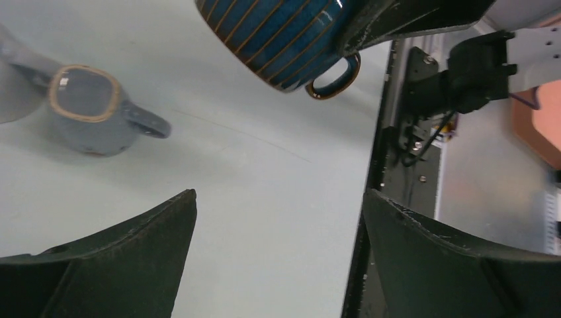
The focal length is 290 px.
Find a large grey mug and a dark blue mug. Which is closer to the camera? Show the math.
Large grey mug: at (100, 122), depth ≈ 21.3 cm
Dark blue mug: at (279, 33), depth ≈ 12.4 cm
Comparison: 12.4 < 21.3
Closer: dark blue mug
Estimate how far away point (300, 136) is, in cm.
38.5
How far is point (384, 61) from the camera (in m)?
0.480
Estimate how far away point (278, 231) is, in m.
0.351
